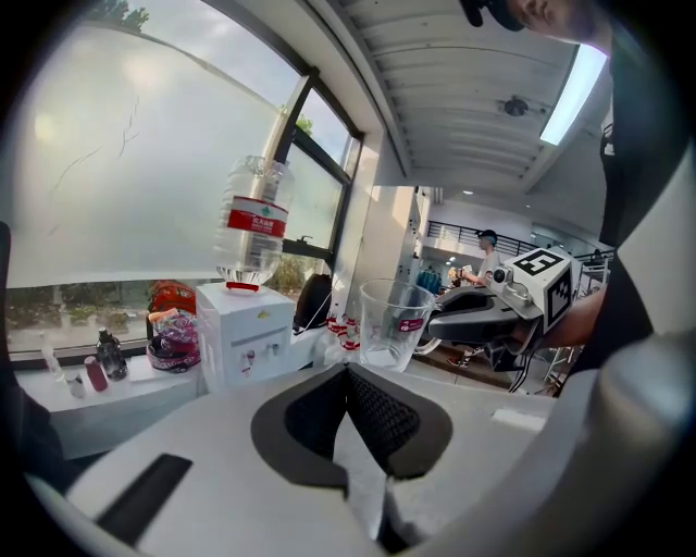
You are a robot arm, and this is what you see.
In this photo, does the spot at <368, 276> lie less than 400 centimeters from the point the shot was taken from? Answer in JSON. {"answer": true}
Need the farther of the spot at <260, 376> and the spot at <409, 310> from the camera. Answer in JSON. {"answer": "spot at <260, 376>"}
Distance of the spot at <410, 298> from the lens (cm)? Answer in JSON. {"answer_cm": 18}
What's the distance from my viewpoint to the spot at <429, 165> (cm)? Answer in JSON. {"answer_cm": 246}
